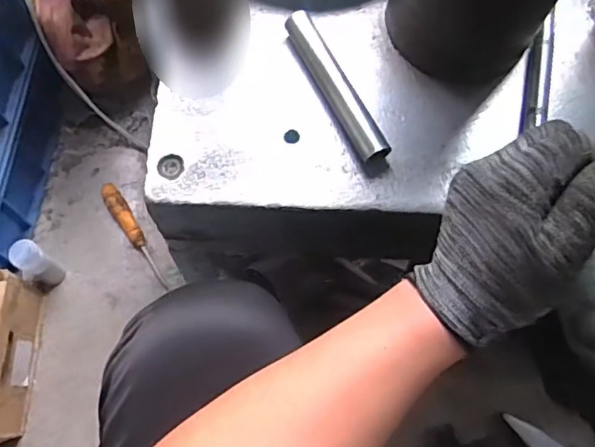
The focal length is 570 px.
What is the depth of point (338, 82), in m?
0.47
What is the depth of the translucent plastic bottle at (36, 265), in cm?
81.9
